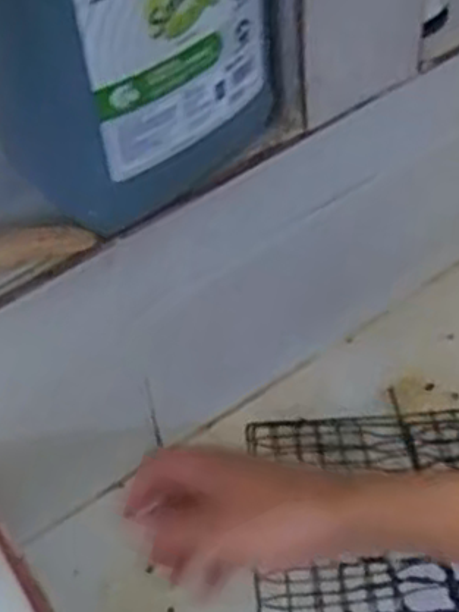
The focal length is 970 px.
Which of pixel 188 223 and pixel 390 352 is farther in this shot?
pixel 390 352

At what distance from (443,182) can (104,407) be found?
368 millimetres

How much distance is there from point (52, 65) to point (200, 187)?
15.0 centimetres

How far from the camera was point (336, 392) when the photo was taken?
87.7 cm

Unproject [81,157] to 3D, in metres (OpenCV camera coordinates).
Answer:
(-0.090, -0.090, 0.580)

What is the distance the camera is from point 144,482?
53.9cm

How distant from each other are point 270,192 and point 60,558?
0.346 metres

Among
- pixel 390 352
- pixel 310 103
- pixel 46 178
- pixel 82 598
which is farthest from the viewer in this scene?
pixel 390 352

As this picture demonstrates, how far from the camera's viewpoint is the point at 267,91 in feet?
2.112

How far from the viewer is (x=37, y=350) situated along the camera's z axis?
68.3cm

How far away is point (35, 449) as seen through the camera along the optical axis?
0.765 meters

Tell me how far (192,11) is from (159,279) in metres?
0.237

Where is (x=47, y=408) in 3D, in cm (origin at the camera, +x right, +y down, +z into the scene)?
(-13.9, 7.8, 74.1)

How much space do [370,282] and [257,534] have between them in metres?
0.480

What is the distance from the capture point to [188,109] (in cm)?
57.7

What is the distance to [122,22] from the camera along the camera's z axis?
0.505 m

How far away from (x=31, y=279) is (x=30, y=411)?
14.5 centimetres

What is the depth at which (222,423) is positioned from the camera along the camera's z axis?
0.864m

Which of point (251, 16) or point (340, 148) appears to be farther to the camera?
point (340, 148)

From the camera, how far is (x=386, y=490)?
46.8 centimetres

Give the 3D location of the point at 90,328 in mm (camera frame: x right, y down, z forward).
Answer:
(-101, 16, 704)

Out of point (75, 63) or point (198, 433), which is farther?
point (198, 433)

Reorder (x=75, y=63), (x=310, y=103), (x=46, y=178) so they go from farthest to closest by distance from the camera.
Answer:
(x=310, y=103) > (x=46, y=178) > (x=75, y=63)
